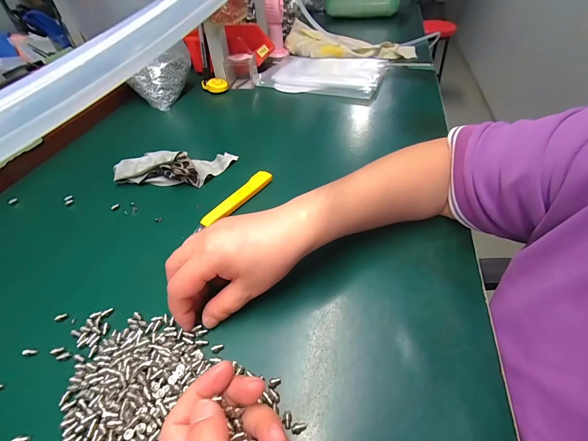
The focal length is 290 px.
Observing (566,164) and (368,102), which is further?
(368,102)

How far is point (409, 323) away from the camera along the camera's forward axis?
0.25 meters

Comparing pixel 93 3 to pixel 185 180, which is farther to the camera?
pixel 93 3

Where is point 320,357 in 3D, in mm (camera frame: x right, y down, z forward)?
(21, 109, 234)

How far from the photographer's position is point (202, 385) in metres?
0.17

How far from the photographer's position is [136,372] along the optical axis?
223mm

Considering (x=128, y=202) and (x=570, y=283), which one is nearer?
(x=570, y=283)

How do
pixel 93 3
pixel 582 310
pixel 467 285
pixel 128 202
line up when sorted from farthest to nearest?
1. pixel 93 3
2. pixel 128 202
3. pixel 467 285
4. pixel 582 310

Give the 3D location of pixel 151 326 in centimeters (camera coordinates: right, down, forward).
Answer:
(-12.5, 9.3, 25.7)

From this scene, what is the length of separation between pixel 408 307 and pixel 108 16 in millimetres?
707

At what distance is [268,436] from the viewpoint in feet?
0.52

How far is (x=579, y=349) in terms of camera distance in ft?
0.61

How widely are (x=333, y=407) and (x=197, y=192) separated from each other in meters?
0.30

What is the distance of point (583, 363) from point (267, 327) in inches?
8.44

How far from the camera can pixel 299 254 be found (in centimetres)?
23.9

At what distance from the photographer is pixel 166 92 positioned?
586 mm

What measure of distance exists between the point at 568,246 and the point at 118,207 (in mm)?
452

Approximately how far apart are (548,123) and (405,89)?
395 millimetres

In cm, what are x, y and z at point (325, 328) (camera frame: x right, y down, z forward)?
(2.7, 9.2, 25.0)

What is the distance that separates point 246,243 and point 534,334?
0.22 m

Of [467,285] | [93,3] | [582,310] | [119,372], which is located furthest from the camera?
[93,3]

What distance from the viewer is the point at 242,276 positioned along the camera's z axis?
23.0cm

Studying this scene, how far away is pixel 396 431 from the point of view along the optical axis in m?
0.20
